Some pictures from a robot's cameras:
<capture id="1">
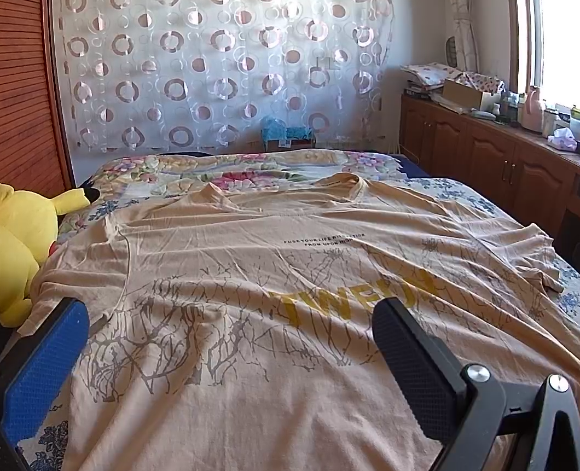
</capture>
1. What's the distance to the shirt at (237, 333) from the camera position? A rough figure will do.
10 inches.
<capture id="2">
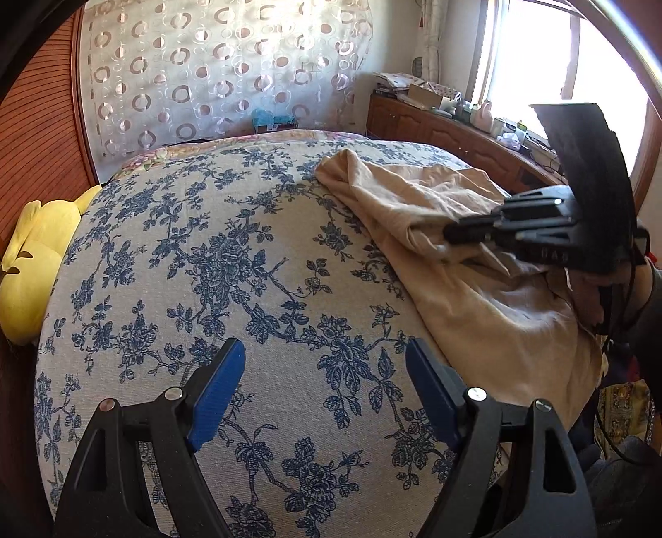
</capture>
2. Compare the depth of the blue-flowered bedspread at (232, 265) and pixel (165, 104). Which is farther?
Pixel (165, 104).
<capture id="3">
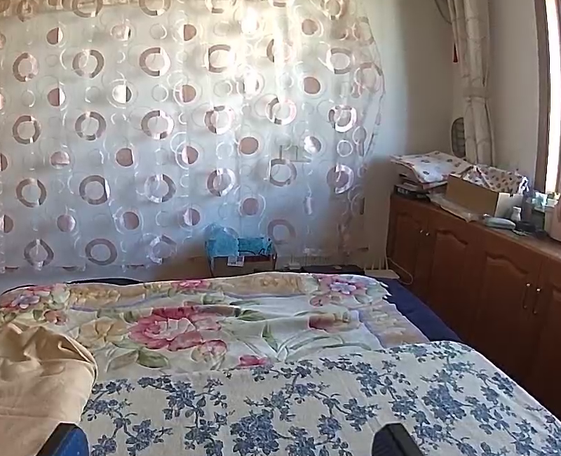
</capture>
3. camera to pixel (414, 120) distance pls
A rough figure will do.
92 inches.
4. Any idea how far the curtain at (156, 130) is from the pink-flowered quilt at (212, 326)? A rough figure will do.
46 inches.
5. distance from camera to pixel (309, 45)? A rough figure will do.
82 inches.
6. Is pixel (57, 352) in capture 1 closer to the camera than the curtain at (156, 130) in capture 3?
Yes.
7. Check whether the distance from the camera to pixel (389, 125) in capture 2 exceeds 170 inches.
No.
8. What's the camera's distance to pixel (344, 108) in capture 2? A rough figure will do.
71 inches.
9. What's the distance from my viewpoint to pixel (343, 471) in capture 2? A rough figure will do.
4 inches.
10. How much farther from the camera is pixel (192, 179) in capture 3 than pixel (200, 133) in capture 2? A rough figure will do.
22 inches.
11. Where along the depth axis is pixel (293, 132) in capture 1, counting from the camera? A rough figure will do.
82 inches.
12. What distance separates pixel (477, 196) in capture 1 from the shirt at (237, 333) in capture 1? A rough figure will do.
20 inches.
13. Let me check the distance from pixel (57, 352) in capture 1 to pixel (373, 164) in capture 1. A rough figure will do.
61 inches.
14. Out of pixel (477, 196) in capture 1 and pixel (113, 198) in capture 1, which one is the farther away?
Pixel (113, 198) in capture 1.
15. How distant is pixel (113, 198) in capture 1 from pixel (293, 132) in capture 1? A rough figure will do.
53 inches.
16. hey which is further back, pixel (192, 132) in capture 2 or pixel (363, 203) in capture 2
Pixel (192, 132) in capture 2.
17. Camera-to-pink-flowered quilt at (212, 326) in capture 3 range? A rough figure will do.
46 inches.
